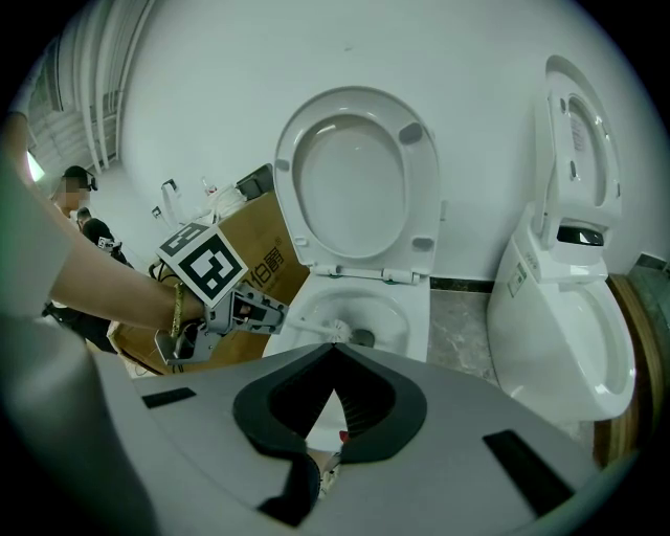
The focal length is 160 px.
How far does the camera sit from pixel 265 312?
22.6 centimetres

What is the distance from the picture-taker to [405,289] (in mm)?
378

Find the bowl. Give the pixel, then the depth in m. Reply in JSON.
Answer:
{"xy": [410, 312], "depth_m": 0.331}

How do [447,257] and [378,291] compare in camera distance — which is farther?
[447,257]

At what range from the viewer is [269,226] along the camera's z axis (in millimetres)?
575

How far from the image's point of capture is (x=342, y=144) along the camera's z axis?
259 mm

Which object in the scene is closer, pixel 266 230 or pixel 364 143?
pixel 364 143

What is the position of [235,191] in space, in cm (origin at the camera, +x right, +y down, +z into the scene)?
(-38.4, -29.0, 51.2)

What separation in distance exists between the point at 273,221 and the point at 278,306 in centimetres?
42.7

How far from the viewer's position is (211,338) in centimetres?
16.0

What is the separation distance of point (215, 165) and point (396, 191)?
3.127 ft

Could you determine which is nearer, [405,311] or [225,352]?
[405,311]

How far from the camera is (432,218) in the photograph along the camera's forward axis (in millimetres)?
257

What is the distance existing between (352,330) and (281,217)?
0.522 m

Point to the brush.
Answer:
[333, 332]

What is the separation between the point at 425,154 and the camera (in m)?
0.204

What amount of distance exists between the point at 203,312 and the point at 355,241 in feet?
1.047

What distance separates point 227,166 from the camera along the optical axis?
644mm

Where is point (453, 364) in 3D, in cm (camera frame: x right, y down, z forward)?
(48.2, 40.1, 49.6)
